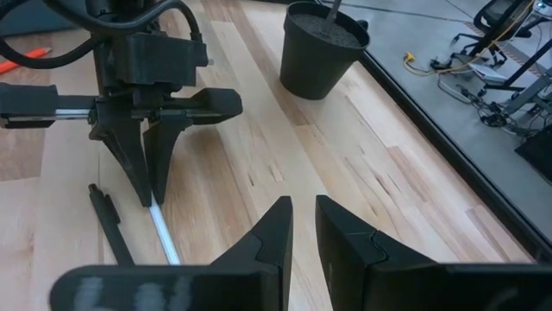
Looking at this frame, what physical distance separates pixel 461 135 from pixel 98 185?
2487 mm

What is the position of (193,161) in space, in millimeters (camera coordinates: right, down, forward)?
(-86, 5, 292)

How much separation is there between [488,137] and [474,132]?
0.129 m

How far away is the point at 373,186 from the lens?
0.343m

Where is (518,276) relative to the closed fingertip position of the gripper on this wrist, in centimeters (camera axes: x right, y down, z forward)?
(2.0, -0.3, -7.4)

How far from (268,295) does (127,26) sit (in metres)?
0.192

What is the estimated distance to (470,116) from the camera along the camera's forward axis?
94.47 inches

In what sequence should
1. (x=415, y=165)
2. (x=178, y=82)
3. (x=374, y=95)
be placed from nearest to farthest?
(x=178, y=82), (x=415, y=165), (x=374, y=95)

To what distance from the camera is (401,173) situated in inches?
14.67

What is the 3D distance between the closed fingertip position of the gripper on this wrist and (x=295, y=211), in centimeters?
18.3

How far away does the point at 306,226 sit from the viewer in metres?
0.281

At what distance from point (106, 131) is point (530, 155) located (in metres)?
2.877

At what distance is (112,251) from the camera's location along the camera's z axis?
217 millimetres

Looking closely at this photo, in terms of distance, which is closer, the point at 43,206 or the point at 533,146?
the point at 43,206

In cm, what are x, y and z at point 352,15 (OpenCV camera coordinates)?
(87.0, -161.9, 318.8)

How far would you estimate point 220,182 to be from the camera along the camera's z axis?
0.938ft

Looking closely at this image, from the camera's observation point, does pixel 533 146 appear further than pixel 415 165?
Yes

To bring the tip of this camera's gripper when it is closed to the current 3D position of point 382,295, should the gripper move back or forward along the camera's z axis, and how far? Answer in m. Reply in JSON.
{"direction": "back", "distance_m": 0.055}

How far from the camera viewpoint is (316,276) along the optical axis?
0.822ft

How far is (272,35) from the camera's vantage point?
522 millimetres

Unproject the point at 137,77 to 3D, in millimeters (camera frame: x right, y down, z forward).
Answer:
(-95, -55, 192)

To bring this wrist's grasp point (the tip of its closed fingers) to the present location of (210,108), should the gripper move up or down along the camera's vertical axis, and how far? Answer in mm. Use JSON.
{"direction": "up", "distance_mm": 66}

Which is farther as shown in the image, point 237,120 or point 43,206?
point 237,120

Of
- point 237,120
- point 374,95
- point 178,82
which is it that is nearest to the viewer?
point 178,82

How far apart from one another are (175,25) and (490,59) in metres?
3.687

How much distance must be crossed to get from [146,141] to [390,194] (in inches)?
10.97

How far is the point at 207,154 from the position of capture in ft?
0.998
